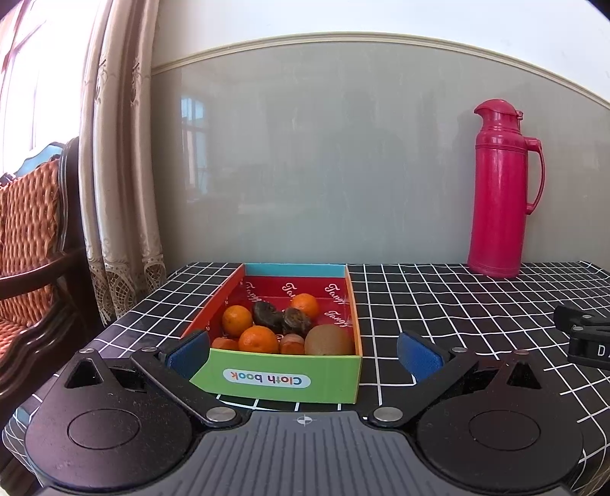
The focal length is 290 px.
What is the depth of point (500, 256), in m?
0.50
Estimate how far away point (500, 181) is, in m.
0.47
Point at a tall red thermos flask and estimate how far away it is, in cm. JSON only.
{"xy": [503, 207], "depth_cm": 48.0}
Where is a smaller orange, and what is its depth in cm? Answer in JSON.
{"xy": [257, 340], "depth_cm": 28.4}
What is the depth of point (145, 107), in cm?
54.2
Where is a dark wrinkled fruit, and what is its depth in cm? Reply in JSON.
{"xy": [265, 314], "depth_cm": 35.6}
